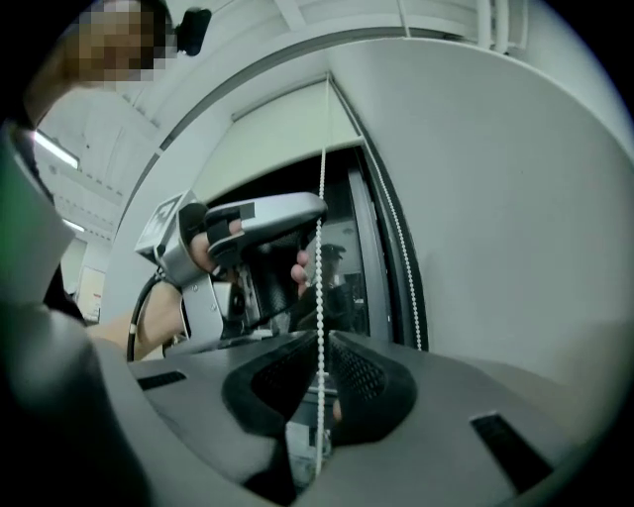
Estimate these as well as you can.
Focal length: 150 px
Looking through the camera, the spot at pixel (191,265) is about 0.10 metres away.
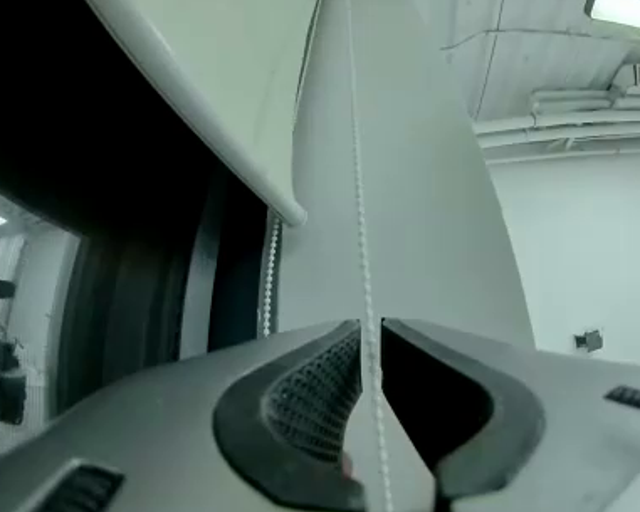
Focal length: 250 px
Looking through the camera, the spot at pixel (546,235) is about 1.54 metres away.
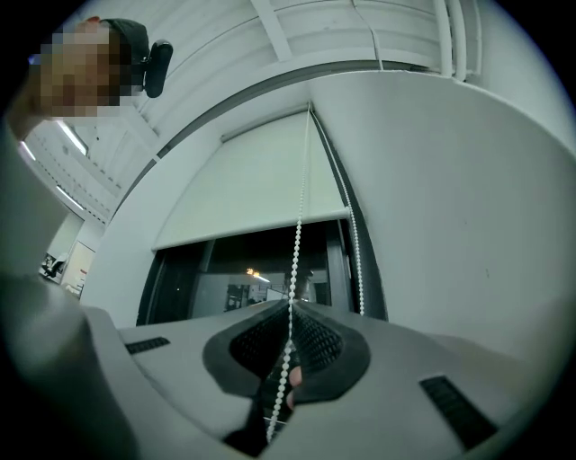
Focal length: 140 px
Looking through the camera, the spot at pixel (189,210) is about 0.49 metres away.
